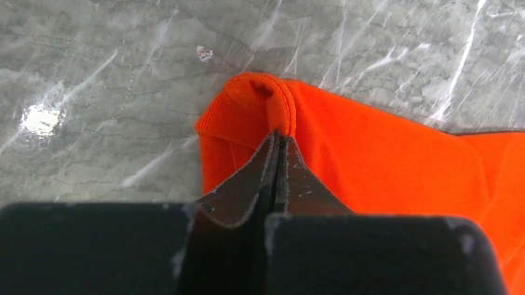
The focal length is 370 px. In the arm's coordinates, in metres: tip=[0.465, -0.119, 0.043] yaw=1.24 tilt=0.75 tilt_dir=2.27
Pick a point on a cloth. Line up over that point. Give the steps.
Cloth: pixel (524, 185)
Going straight down, the gripper lands at: (265, 128)
Offset right in the picture: about 0.197 m
Offset up in the picture: about -0.069 m
Picture right, in the arm's axes = (cos(yaw), sin(yaw)) = (cos(1.24), sin(1.24)) = (0.325, 0.946)
Picture up, in the arm's axes = (-sin(yaw), cos(yaw)) = (-0.946, 0.325)
Move = offset right * picture right + offset up * picture up = 0.197 * (0.325, 0.946) + (-0.069) * (-0.946, 0.325) = (0.129, 0.164) m
New position = tip + move = (0.465, -0.119) + (0.129, 0.164) = (0.594, 0.045) m
Distance to move = sqrt(0.129^2 + 0.164^2) = 0.209 m
Lined up to begin with (within 0.02 m)? 0.209 >= 0.02, so no
